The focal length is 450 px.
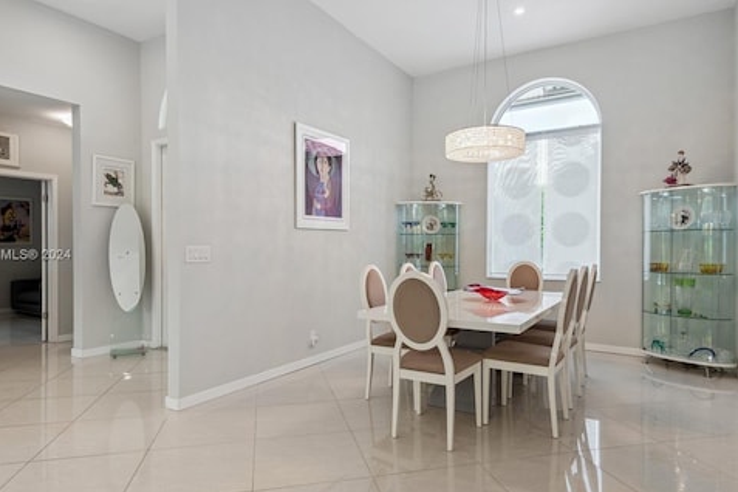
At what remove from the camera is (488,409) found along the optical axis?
2.92 meters

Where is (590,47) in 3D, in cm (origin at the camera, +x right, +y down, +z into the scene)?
(241, -216, 500)

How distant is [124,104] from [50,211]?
1643 millimetres

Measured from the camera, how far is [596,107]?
5001mm

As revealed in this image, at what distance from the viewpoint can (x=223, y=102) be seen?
3.44m

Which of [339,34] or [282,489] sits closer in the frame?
[282,489]

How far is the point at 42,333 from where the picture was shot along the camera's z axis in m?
5.41

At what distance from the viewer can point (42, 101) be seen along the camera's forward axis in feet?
14.5

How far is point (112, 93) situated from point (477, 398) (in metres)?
4.69

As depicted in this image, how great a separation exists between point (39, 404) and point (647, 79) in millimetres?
6090

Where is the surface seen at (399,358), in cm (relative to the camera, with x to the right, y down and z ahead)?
(19, 68, 272)

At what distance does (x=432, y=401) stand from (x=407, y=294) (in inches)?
44.1

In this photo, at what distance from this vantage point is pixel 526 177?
548 centimetres

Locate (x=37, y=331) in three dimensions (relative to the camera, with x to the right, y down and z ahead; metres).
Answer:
(-4.37, 1.14, 5.96)

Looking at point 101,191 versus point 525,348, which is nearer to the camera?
point 525,348

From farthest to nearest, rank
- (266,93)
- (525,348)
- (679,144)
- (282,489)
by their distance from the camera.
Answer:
(679,144) → (266,93) → (525,348) → (282,489)

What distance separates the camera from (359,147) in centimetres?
514

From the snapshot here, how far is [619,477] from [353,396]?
180cm

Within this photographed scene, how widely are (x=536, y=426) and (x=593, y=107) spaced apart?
12.4 feet

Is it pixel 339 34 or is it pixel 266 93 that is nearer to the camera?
pixel 266 93

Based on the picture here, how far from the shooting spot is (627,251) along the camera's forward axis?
4758mm

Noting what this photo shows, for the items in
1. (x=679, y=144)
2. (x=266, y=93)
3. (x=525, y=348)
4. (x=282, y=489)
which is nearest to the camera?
(x=282, y=489)

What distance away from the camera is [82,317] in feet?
14.9
